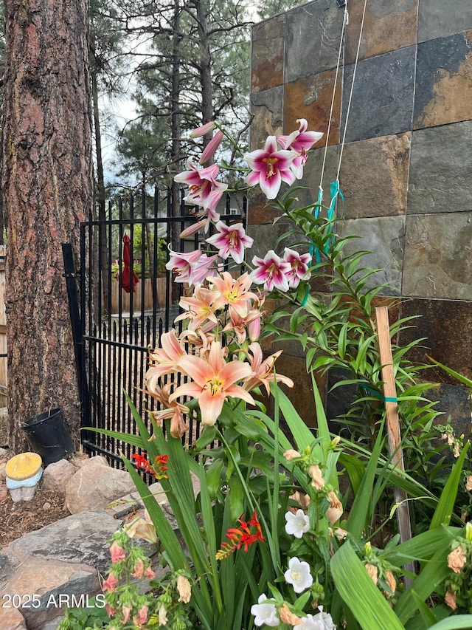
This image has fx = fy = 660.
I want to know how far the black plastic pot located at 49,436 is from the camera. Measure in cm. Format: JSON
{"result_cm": 363.3}
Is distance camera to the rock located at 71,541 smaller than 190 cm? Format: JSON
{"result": false}
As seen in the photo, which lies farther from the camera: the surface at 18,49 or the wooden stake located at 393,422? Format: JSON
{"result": "surface at 18,49"}
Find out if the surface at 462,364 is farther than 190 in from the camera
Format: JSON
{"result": false}
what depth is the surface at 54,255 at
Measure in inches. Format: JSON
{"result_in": 146.2}
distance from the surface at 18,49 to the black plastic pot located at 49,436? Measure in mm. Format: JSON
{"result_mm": 2117}
